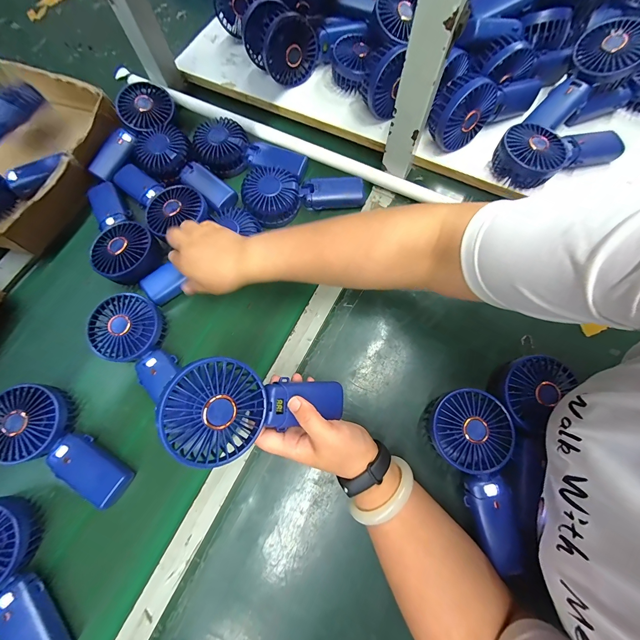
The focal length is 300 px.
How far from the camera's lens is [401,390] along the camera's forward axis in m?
0.381

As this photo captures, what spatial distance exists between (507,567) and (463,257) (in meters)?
0.309

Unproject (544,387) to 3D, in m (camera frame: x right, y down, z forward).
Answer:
(0.252, 0.076, 0.339)

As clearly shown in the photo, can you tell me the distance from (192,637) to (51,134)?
31.14 inches

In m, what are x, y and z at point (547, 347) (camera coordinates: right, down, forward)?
(0.295, 0.036, 0.392)

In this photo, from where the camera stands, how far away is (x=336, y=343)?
0.397 m

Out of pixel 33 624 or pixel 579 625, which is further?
pixel 33 624

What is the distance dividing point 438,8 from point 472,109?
0.178 meters

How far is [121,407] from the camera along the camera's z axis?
0.392 meters

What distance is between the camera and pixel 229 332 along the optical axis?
426 mm

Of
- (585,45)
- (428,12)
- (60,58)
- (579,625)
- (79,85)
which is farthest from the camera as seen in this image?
(60,58)

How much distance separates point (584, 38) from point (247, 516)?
78.3cm

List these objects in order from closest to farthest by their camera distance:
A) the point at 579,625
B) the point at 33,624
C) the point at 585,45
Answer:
the point at 579,625, the point at 33,624, the point at 585,45

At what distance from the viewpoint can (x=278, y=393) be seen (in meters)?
0.295

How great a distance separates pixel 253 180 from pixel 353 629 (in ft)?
1.826

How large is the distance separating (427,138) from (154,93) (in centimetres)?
44.6

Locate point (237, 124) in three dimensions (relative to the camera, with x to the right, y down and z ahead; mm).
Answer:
(-131, -310, 478)

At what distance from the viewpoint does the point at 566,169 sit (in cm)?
43.9

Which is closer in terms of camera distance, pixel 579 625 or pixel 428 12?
pixel 579 625

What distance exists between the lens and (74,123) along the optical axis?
1.757 ft

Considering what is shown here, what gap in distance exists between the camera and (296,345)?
40.8 centimetres

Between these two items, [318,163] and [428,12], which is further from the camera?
[318,163]

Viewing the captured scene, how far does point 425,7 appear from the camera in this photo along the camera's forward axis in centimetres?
26.7
